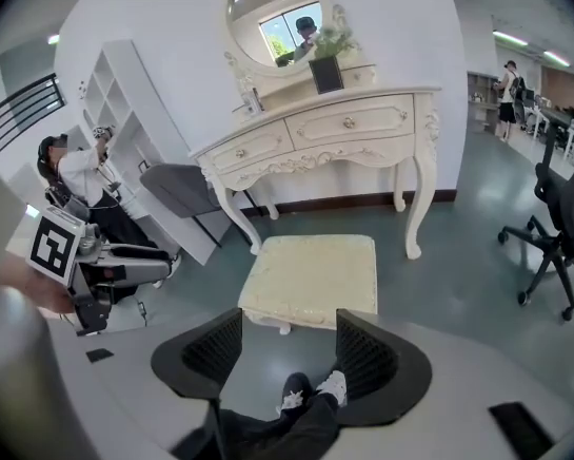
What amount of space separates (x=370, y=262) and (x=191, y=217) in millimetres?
1230

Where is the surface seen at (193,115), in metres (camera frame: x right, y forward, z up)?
(-0.661, 0.881, 0.797)

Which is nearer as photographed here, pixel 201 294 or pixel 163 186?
pixel 163 186

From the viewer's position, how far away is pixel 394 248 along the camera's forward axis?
2.540 ft

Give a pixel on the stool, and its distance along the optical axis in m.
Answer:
(310,276), 0.375 m

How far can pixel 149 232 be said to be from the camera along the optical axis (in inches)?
50.36

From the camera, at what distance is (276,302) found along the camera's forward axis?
358mm

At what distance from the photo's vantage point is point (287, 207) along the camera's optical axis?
1.29 m

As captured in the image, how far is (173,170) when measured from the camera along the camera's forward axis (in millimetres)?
661

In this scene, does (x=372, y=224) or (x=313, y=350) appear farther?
(x=372, y=224)

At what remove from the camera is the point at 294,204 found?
4.106 ft

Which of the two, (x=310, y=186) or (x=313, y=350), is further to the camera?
(x=310, y=186)

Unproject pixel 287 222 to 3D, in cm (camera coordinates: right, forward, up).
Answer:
(-0.1, 125.6, 6.3)

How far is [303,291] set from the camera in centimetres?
35.3

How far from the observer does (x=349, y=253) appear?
38.6 centimetres

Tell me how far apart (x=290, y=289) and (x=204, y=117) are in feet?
3.87

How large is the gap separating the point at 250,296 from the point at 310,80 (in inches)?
34.67

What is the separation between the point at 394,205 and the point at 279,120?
889 millimetres
